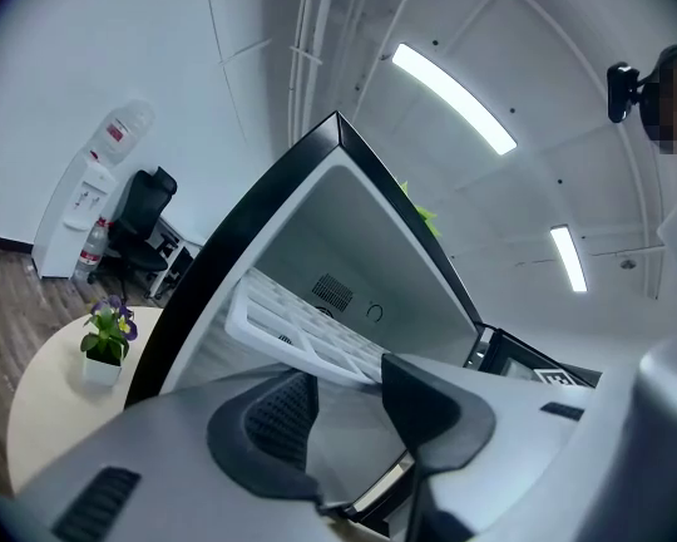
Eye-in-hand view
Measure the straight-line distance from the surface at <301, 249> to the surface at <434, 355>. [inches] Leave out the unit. 13
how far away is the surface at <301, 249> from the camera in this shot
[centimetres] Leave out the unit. 33
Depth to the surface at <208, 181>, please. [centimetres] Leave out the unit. 208
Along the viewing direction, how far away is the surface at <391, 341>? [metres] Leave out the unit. 0.42
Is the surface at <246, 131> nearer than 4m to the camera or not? yes
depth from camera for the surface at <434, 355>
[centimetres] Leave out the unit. 33
